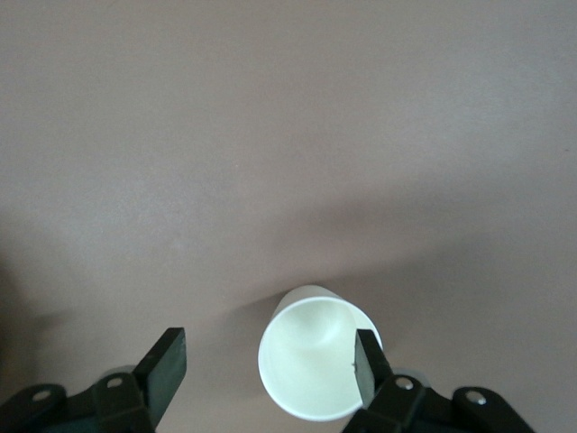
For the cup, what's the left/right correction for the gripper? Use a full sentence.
The left/right displacement of the cup relative to the tool tip is 2.4cm to the right.
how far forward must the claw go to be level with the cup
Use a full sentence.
The remaining forward travel before the fingers are even with the cup is 12.3cm.
